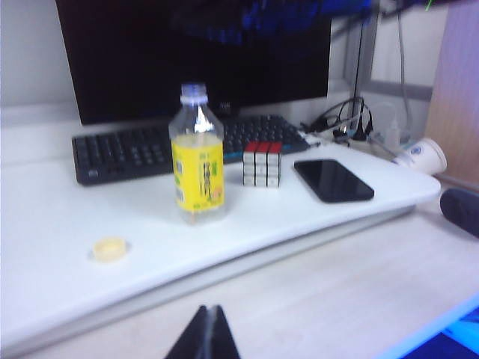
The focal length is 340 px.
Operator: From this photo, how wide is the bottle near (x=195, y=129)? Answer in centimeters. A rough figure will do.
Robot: 6
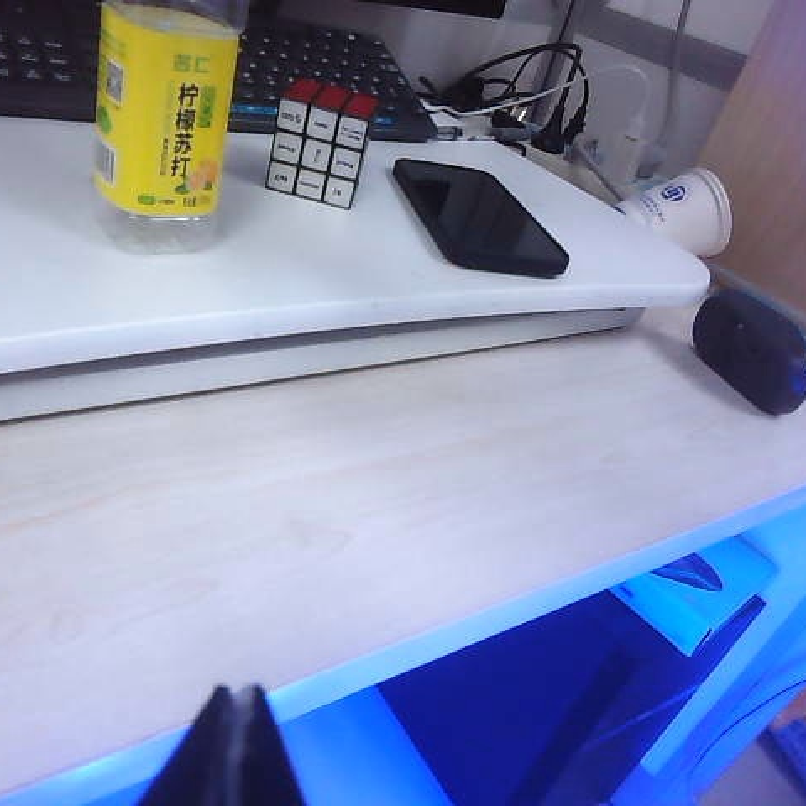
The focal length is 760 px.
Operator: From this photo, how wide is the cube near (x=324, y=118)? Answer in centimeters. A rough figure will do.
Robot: 6
